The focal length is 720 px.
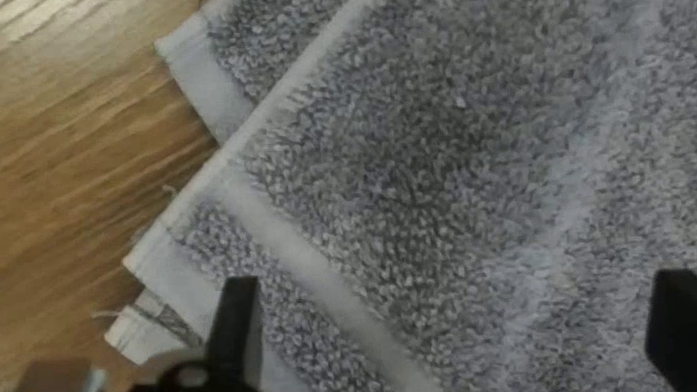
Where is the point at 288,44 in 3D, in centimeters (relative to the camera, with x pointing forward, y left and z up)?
(19.8, 1.6, 4.1)

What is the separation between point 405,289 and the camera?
8.27 inches

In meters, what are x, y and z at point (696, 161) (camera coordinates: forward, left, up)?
(0.202, -0.097, 0.010)

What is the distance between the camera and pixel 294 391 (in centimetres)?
21.2

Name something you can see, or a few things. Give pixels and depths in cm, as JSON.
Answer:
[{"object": "towel", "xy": [492, 113], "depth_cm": 19.8}]

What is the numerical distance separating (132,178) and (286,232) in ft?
0.155

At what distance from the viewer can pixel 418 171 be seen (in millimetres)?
202

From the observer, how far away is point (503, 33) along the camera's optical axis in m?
0.191

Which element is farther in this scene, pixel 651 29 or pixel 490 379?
pixel 490 379

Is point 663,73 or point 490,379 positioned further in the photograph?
point 490,379

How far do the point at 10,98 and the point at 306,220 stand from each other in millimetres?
89

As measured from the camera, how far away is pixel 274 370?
209 mm

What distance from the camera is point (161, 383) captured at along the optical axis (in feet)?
0.375

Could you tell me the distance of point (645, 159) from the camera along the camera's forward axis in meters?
0.201

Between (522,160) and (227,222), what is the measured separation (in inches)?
3.32

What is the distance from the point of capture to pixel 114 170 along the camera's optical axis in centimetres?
20.6

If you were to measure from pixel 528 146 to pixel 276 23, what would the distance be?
7.7 cm
